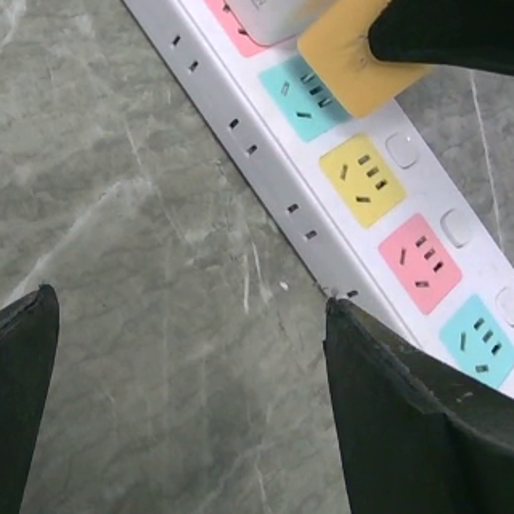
If the gripper moves left in the camera's view, relative to the yellow plug is it heading toward it or away from it?
A: away from it B: toward it
A

If y grows downward from the top of the photo, does the white plug block near [357, 193] have a bigger y than the yellow plug?
A: no B: yes
B

If the gripper moved left, as seen from its wrist camera, would that carry it toward the white plug block near [357, 193]?
A: no B: yes
A

For a person standing where the camera is and facing the same way, which hand, left or right, is farther from the yellow plug?
A: left B: right
A

